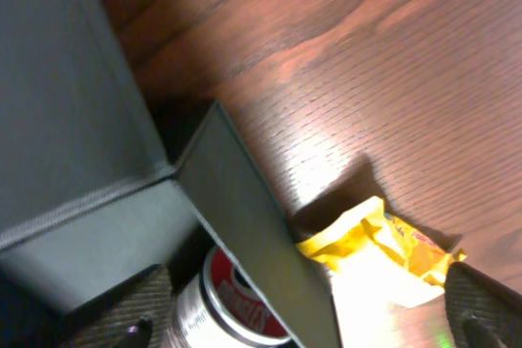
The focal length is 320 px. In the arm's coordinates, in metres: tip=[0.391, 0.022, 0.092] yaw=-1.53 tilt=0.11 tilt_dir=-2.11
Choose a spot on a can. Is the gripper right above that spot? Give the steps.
Can: at (224, 318)
Going straight down, the gripper lands at: (288, 149)
Offset right in the picture: about -0.037 m
Offset up in the picture: about -0.067 m
Picture right, in the arm's axes = (cos(yaw), sin(yaw)) = (cos(-1.53), sin(-1.53)) = (0.041, -0.999)
Picture up, in the arm's axes = (-sin(yaw), cos(yaw)) = (0.999, 0.041)
Move = offset right * picture right + offset up * picture up = -0.037 * (0.041, -0.999) + (-0.067) * (0.999, 0.041) = (-0.068, 0.034) m
New position = tip + move = (0.391, 0.022) + (-0.068, 0.034) = (0.323, 0.056) m
Distance to move = sqrt((-0.068)^2 + 0.034^2) = 0.076 m
Lined up (within 0.02 m)? 0.076 >= 0.02, so no
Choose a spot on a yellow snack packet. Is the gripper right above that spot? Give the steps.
Yellow snack packet: at (368, 237)
Going straight down, the gripper lands at: (288, 149)
Offset right in the picture: about 0.047 m
Offset up in the picture: about -0.049 m
Picture right, in the arm's axes = (cos(yaw), sin(yaw)) = (cos(-1.53), sin(-1.53)) = (0.041, -0.999)
Picture up, in the arm's axes = (-sin(yaw), cos(yaw)) = (0.999, 0.041)
Move = offset right * picture right + offset up * picture up = 0.047 * (0.041, -0.999) + (-0.049) * (0.999, 0.041) = (-0.047, -0.049) m
New position = tip + move = (0.391, 0.022) + (-0.047, -0.049) = (0.344, -0.027) m
Distance to move = sqrt((-0.047)^2 + (-0.049)^2) = 0.068 m
Lined up (within 0.02 m)? 0.068 >= 0.02, so no
